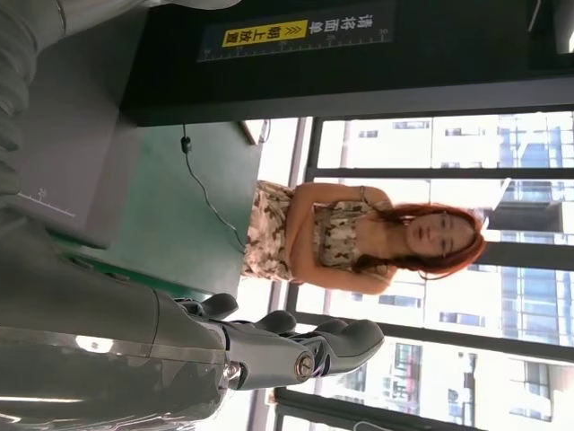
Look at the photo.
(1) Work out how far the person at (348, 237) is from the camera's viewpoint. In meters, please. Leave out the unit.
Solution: 1.20
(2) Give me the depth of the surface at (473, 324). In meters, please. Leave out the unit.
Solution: 2.70
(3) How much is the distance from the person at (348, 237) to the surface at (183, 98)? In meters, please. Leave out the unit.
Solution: 0.88
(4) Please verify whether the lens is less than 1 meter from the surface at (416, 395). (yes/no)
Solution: No.
